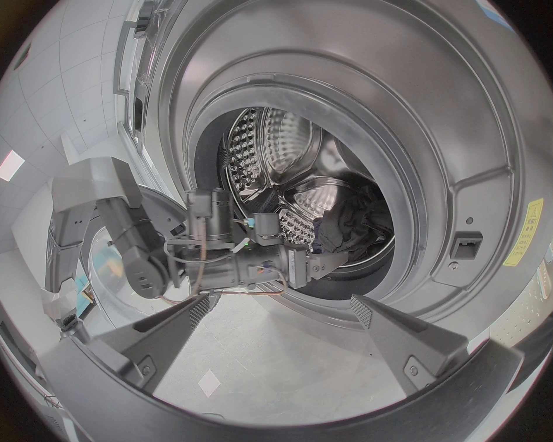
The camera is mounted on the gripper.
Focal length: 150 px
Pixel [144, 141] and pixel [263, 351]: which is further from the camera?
That would be pixel [263, 351].
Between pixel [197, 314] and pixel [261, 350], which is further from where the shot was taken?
Pixel [261, 350].
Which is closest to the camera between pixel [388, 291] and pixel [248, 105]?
Pixel [248, 105], I think.
